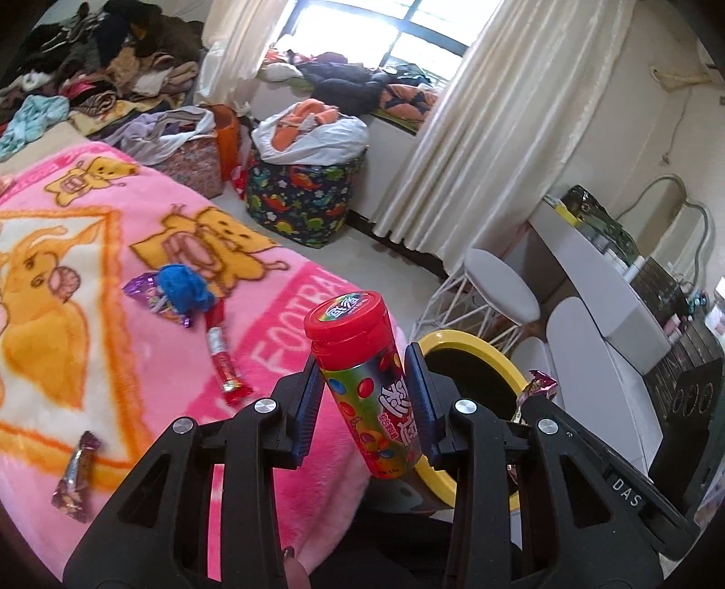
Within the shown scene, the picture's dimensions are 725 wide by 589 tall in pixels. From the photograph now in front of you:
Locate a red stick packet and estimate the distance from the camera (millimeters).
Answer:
(224, 358), 227 millimeters

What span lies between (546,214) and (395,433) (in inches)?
52.84

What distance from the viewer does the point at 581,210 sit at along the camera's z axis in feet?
3.268

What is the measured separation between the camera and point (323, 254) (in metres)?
1.307

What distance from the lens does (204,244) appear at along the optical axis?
1.073ft

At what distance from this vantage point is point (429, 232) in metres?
1.369

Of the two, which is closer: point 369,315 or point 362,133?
point 369,315

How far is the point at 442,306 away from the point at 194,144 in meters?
1.425

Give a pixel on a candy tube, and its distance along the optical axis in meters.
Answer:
(362, 381), 0.096 meters

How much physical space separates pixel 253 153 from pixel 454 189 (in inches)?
36.60

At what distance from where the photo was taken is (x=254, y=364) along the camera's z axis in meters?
0.260

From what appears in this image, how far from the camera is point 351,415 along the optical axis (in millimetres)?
103

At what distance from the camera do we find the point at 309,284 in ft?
1.230

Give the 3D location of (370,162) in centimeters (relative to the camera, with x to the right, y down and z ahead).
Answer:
(4.3, -66.3, 136.7)

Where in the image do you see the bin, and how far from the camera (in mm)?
[466,340], 392 mm

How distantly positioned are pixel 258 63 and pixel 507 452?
1801 mm

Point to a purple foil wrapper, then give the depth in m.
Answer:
[145, 290], 0.218 m

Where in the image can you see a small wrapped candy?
(74,476)

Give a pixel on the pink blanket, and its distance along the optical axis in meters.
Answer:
(149,326), 0.222 meters

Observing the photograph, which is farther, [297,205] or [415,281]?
[415,281]

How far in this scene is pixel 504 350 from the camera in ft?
2.924

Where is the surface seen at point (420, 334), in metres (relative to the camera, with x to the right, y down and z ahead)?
(0.250, 0.197, 1.165)

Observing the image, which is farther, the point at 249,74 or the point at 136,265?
the point at 249,74
